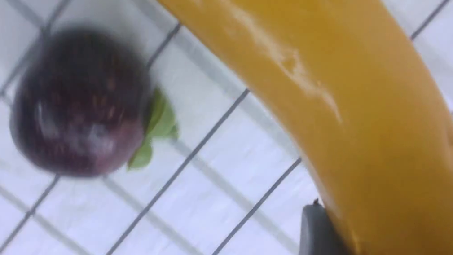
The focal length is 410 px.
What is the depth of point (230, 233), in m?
0.238
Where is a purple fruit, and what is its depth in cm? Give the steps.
Pixel: (80, 113)
Opposite edges: (17, 90), (147, 116)
Apparent size = √((147 − 17)² + (116 − 90)²) = 133 px
True size ≈ 5.5 cm
Depth = focal length × true size ÷ apparent size = 410 × 5.5 ÷ 133 = 17.0 cm
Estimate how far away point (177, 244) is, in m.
0.237
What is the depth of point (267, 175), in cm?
23.2
